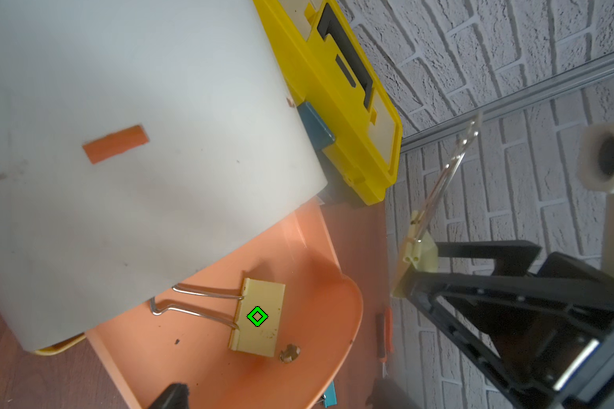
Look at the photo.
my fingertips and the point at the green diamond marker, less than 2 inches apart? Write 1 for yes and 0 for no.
0
